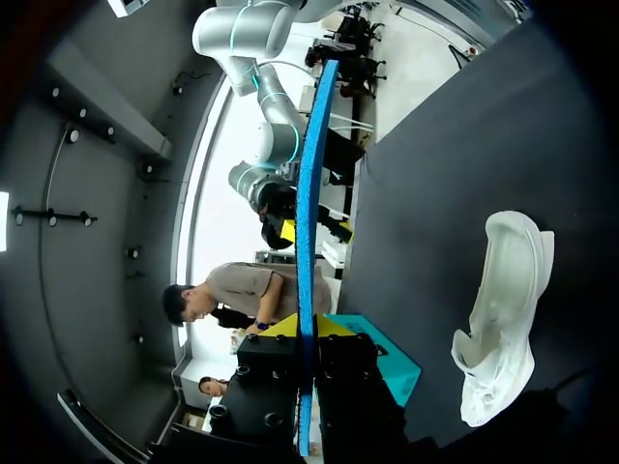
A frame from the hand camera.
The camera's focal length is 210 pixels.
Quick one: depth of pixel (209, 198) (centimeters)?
295.4
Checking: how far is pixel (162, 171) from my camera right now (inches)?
98.4
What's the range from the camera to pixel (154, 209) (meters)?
2.482
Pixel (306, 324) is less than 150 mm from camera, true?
Yes.
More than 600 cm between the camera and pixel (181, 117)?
No.
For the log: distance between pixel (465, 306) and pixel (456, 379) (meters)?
0.136
